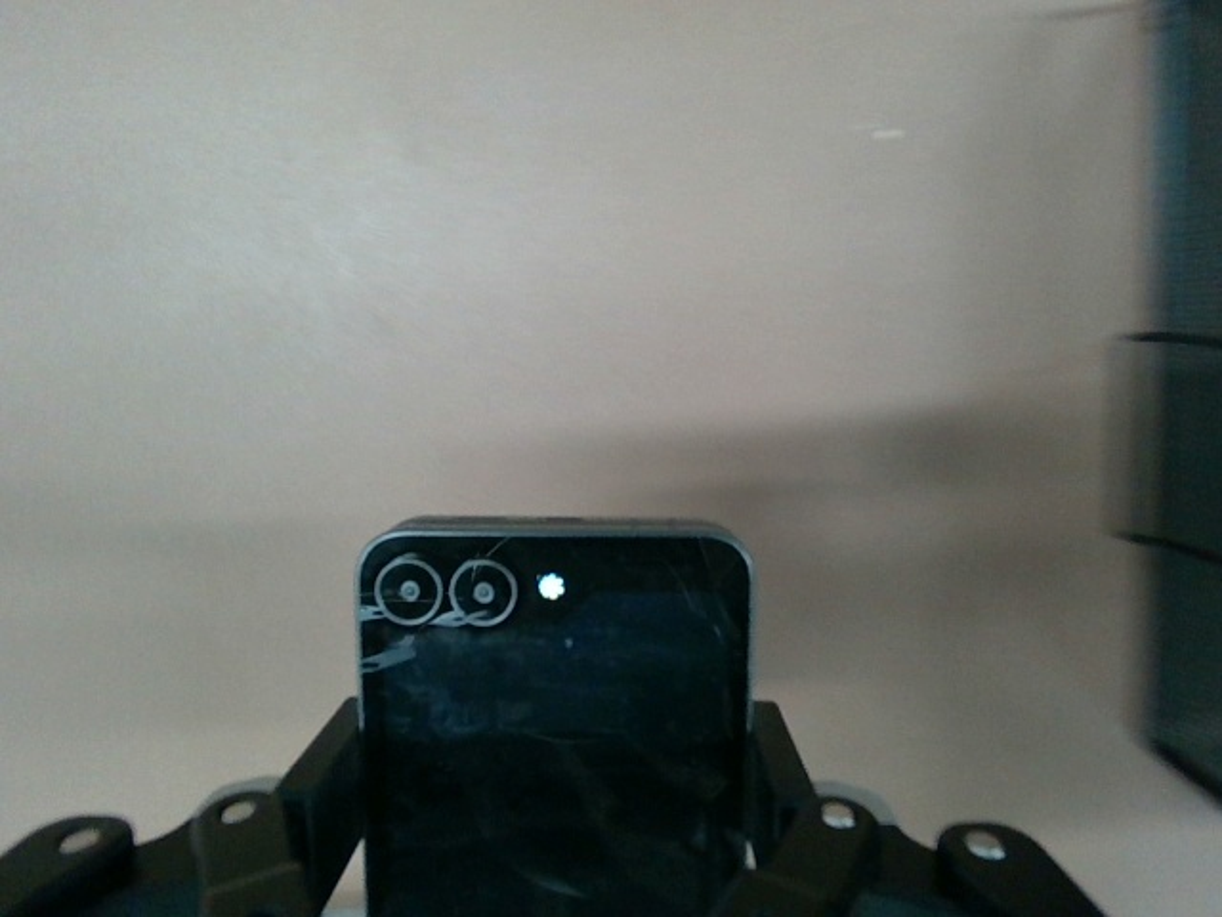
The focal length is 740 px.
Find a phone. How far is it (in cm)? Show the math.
Position in the image: (558, 663)
Opposite edges: (361, 717), (747, 717)
Size in pixels = 747 − 361 = 386 px
True size ≈ 7.0 cm
Depth = focal length × true size / size in pixels = 740 × 7.0 / 386 = 13.4 cm
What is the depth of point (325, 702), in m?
0.333
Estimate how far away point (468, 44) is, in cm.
28.6
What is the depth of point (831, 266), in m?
0.306
